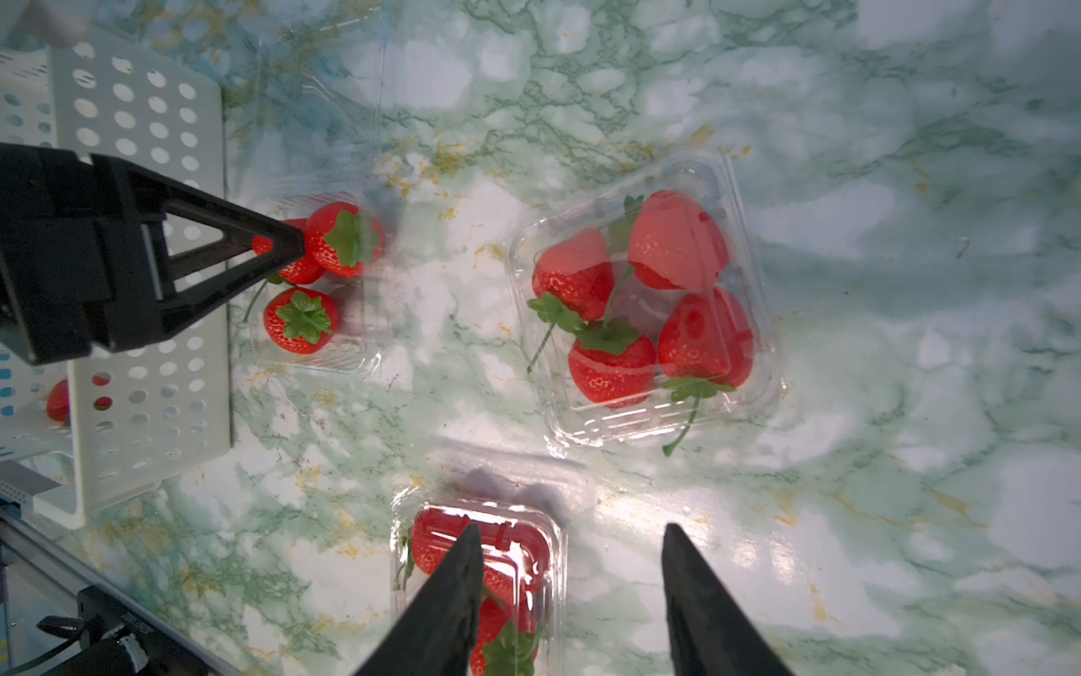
Give me the width of the container at (647, 245), please. Give it in millimetres. 121
Please estimate how far the container at (647, 245) lies from the white perforated plastic basket at (163, 432). Give it in millimetres. 333
The white perforated plastic basket or the container at (647, 245), which one's closer? container
